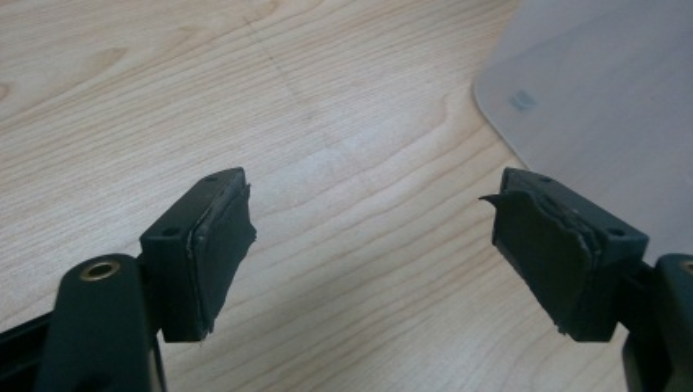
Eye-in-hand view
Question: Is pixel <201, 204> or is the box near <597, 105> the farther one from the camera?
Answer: The box near <597, 105>.

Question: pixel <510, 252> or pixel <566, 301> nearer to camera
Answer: Pixel <566, 301>.

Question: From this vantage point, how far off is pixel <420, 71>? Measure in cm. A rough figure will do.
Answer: Around 19 centimetres.

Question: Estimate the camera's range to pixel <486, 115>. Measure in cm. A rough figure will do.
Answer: Around 18 centimetres.

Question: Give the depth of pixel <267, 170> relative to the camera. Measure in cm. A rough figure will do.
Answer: Around 16 centimetres.

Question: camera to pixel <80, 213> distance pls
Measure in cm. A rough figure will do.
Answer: Around 14 centimetres.

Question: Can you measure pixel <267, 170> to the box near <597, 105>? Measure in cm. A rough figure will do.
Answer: Around 14 centimetres.

